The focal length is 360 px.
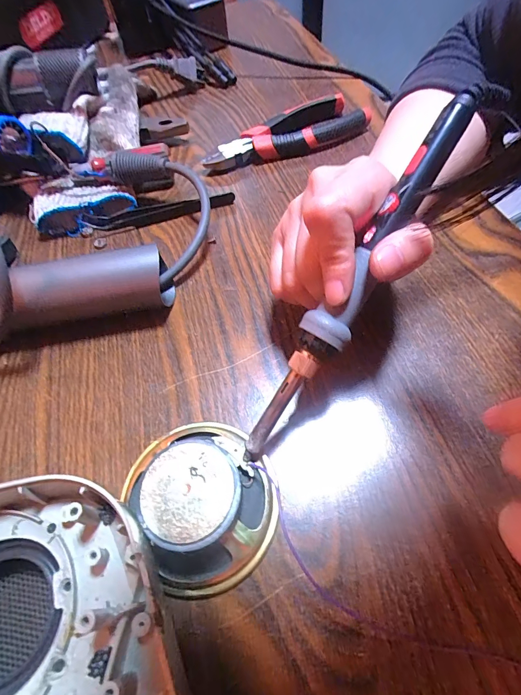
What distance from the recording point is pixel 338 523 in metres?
0.161

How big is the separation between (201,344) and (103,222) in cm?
14.5

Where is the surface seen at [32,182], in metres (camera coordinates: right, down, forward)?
(-0.187, -0.136, 0.294)

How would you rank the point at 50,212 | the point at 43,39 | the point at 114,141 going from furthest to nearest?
the point at 43,39 → the point at 114,141 → the point at 50,212

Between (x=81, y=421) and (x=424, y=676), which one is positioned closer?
(x=424, y=676)

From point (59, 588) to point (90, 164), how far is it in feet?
0.964

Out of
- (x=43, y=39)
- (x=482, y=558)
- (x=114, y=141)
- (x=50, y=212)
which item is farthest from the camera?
(x=43, y=39)

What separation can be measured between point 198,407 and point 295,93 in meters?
0.387

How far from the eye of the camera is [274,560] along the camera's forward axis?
15.5cm

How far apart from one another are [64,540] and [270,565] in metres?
0.085

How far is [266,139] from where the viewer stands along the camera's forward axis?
316 mm

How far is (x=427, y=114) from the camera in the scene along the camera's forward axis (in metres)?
0.260

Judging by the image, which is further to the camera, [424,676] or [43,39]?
[43,39]

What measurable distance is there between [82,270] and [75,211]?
9.2cm

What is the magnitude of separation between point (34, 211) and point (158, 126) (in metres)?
0.148

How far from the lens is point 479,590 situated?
5.73 inches

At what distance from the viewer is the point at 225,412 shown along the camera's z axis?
19.4 cm

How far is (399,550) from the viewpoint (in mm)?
154

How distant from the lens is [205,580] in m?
0.149

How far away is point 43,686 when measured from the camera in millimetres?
119

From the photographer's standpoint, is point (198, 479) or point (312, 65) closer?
point (198, 479)

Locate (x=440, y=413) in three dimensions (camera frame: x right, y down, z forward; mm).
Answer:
(94, 35, 187)

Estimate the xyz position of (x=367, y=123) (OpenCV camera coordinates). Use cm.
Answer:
(10.1, -21.1, 33.8)
